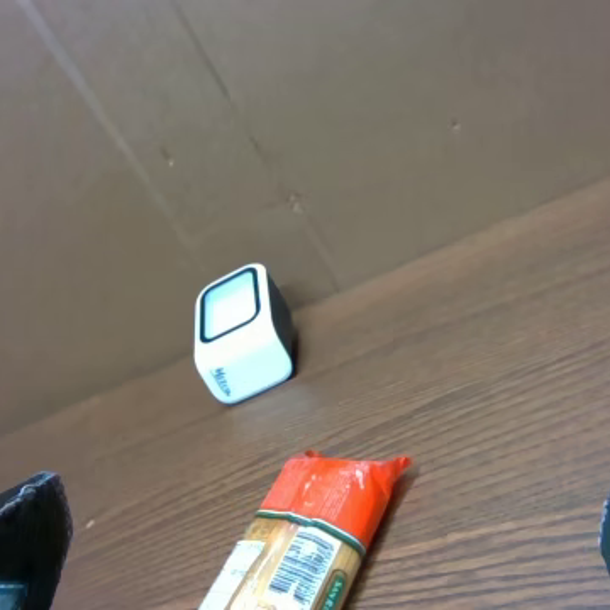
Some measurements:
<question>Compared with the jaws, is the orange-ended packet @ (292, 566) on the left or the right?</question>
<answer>left</answer>
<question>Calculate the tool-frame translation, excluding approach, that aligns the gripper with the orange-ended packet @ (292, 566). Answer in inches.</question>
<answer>0.9 to the left, 7.1 down</answer>
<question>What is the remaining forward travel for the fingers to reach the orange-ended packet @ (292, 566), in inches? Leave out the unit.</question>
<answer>5.4</answer>
